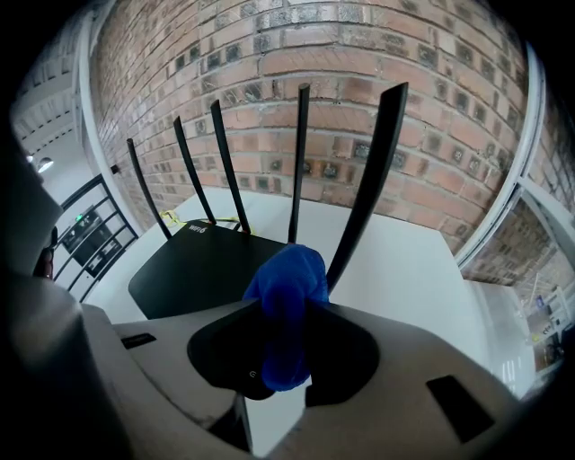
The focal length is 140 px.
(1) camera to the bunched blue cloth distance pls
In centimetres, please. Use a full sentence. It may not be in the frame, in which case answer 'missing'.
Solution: Measured from the camera, the bunched blue cloth is 9.3 centimetres away.
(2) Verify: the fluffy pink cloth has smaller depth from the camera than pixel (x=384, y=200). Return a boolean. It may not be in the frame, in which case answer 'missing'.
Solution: missing
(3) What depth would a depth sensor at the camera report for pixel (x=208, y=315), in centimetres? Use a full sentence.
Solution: In camera coordinates, pixel (x=208, y=315) has a depth of 6.2 centimetres.
